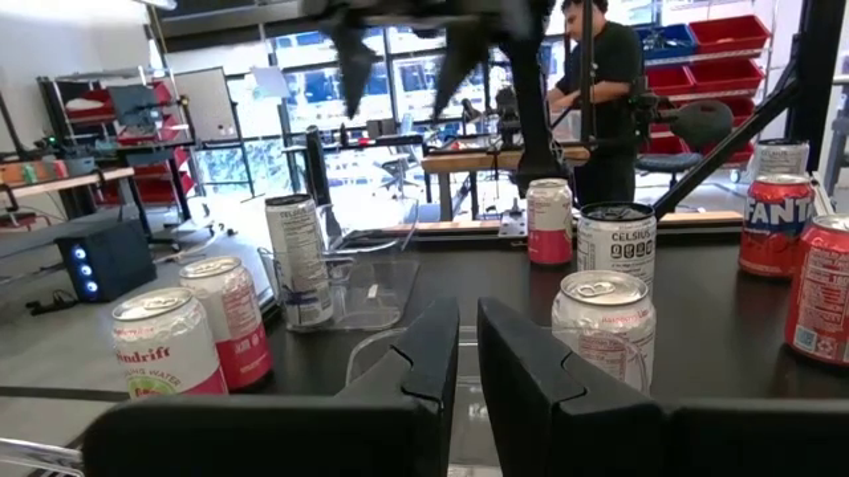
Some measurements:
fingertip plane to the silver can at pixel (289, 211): 386 millimeters
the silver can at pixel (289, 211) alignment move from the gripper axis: 173 millimeters to the left and 80 millimeters down
